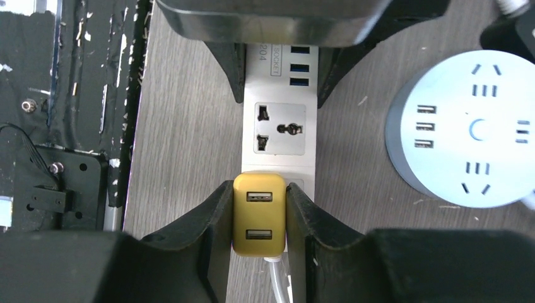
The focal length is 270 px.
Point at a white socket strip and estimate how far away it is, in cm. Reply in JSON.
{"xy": [281, 71], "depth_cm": 17.9}
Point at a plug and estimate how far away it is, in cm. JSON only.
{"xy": [258, 226], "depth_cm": 12.9}
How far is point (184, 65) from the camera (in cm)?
21.4
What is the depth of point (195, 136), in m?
0.220
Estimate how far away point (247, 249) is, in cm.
12.9
